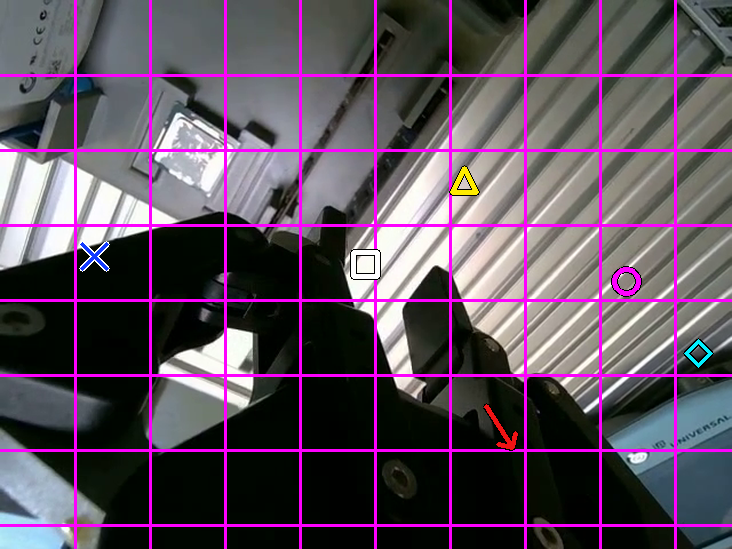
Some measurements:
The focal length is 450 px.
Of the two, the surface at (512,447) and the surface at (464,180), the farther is the surface at (464,180).
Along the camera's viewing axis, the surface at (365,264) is 0.299 m out.
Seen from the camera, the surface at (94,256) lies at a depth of 0.082 m.
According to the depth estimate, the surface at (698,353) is 0.346 m from the camera.
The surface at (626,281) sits 0.311 m from the camera.
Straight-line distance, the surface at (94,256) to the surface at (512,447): 0.082 m.
